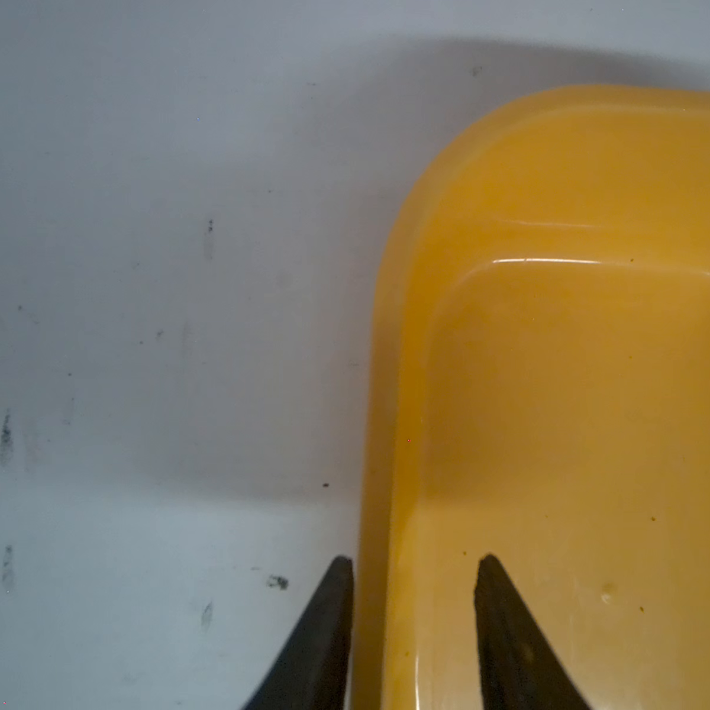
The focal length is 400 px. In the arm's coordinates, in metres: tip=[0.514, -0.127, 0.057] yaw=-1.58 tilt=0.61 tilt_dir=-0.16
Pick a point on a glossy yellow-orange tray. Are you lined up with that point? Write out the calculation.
Glossy yellow-orange tray: pixel (677, 329)
Going straight down, the gripper lands at: (403, 531)
Error right in the image ≈ 0.098 m
Error up in the image ≈ 0.062 m
Image right, in the arm's axes = (cos(yaw), sin(yaw)) = (cos(-1.58), sin(-1.58)) = (-0.009, -1.000)
Image up, in the arm's axes = (-sin(yaw), cos(yaw)) = (1.000, -0.009)
Move = error right · image right + error up · image up = 0.098 · (-0.009, -1.000) + 0.062 · (1.000, -0.009) = (0.061, -0.099) m
Target = tip + move = (0.514, -0.127) + (0.061, -0.099) = (0.575, -0.226) m
Length of the move = √(0.061² + (-0.099)²) = 0.116 m
Lined up (within 0.02 m)? 0.116 ≥ 0.02, so no
